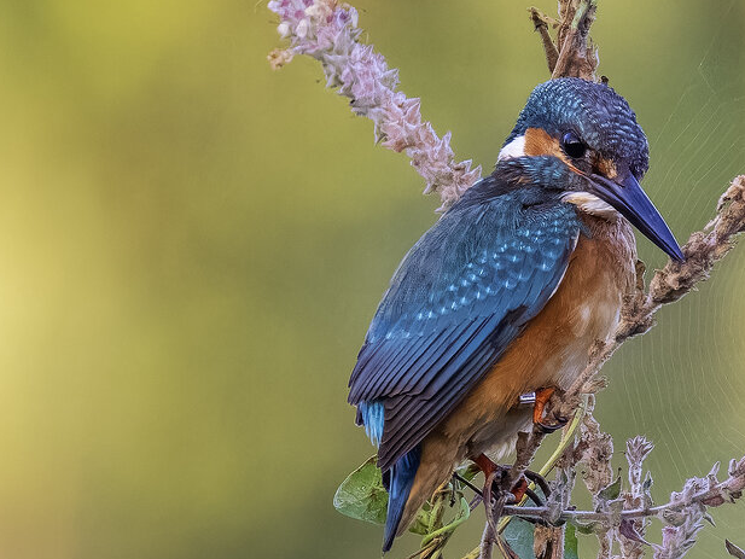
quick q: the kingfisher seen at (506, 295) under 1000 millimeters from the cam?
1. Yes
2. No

1

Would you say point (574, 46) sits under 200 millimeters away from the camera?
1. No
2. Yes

1

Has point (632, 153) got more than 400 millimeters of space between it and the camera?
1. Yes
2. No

1

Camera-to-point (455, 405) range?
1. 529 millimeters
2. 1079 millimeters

1

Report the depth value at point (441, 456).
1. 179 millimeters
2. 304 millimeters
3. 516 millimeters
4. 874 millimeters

3

